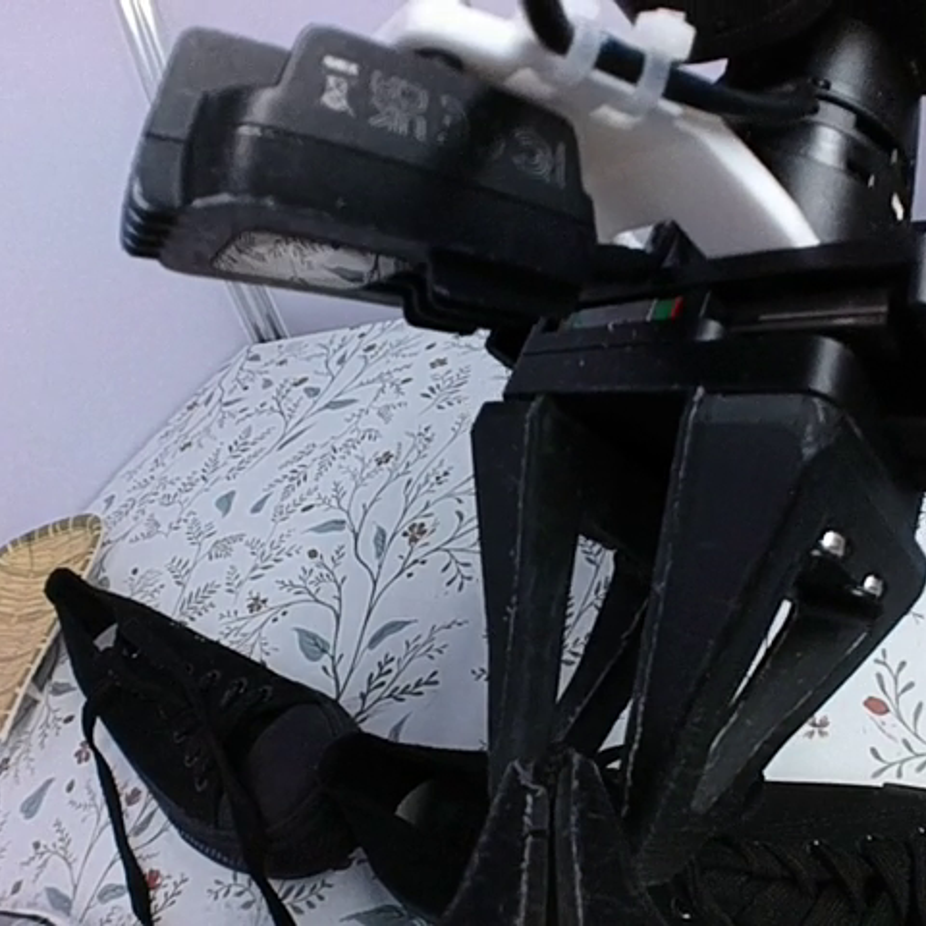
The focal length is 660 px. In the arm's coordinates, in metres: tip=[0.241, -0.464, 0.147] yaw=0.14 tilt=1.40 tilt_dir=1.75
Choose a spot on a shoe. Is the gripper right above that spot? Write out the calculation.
Shoe: at (818, 853)
Where the gripper would land: below the image
Error right in the image ≈ 0.054 m
Error up in the image ≈ 0.011 m
Image right, in the arm's axes = (cos(yaw), sin(yaw)) = (cos(0.14), sin(0.14)) = (0.990, 0.140)
Image up, in the arm's axes = (-sin(yaw), cos(yaw)) = (-0.140, 0.990)
Move = error right · image right + error up · image up = 0.054 · (0.990, 0.140) + 0.011 · (-0.140, 0.990) = (0.052, 0.018) m
Goal = tip + move = (0.241, -0.464) + (0.052, 0.018) = (0.293, -0.446) m
Length of the move = √(0.052² + 0.018²) = 0.055 m
Lined up (within 0.02 m)? 0.055 ≥ 0.02, so no
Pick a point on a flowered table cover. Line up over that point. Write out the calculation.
Flowered table cover: at (292, 519)
Where the gripper would land: below the image
Error right in the image ≈ -0.209 m
Error up in the image ≈ 0.268 m
Image right, in the arm's axes = (cos(yaw), sin(yaw)) = (cos(0.14), sin(0.14)) = (0.990, 0.140)
Image up, in the arm's axes = (-sin(yaw), cos(yaw)) = (-0.140, 0.990)
Move = error right · image right + error up · image up = -0.209 · (0.990, 0.140) + 0.268 · (-0.140, 0.990) = (-0.244, 0.236) m
Goal = tip + move = (0.241, -0.464) + (-0.244, 0.236) = (-0.003, -0.228) m
Length of the move = √((-0.244)² + 0.236²) = 0.339 m
Lined up before moving (within 0.02 m)? 0.339 ≥ 0.02, so no
